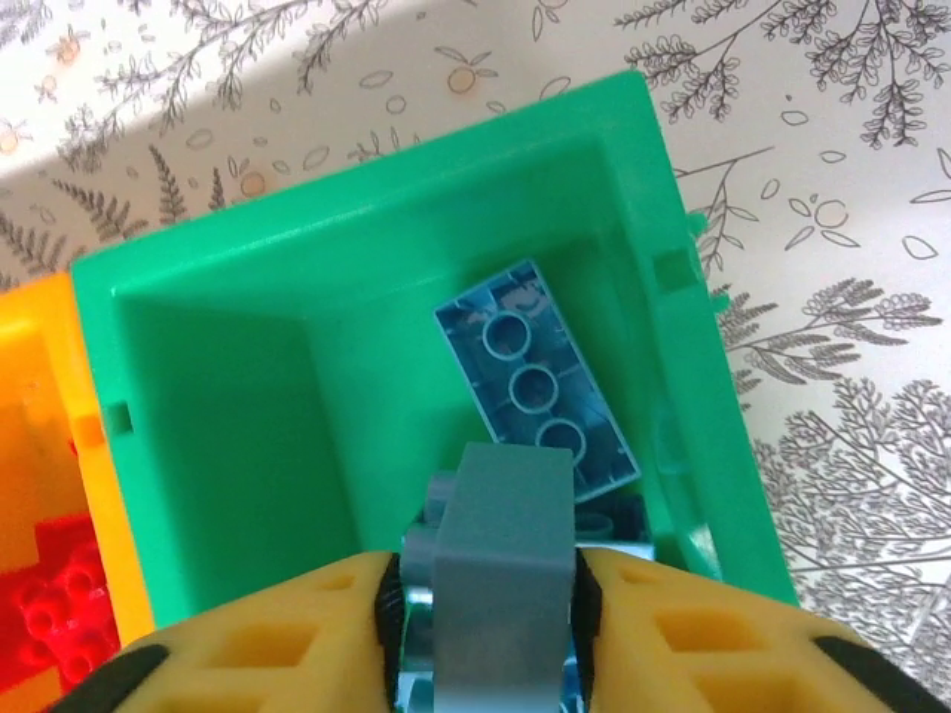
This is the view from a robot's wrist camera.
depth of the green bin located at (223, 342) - 143 mm.
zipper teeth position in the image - Not in the image.
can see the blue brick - Yes.
